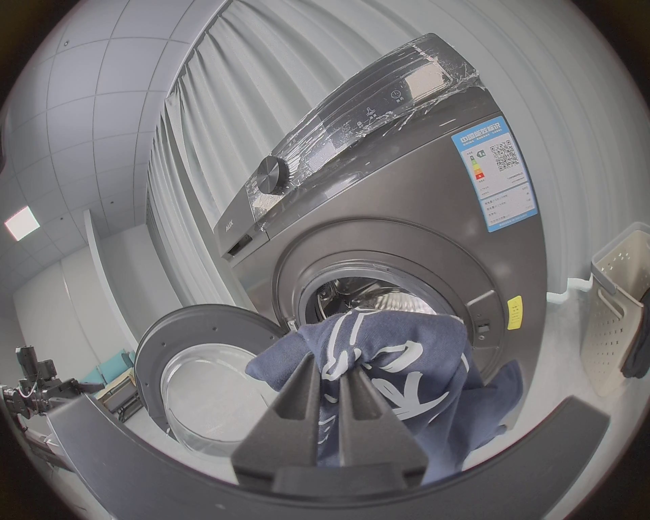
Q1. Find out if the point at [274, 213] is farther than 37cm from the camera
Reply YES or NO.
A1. NO

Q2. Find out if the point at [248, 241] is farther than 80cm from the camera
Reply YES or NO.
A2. NO

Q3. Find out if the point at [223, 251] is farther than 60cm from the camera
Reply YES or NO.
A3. NO

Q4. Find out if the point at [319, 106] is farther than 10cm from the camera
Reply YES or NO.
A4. YES

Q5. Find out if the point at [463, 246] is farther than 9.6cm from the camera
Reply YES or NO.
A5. YES

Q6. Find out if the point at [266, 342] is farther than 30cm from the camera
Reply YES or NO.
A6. YES

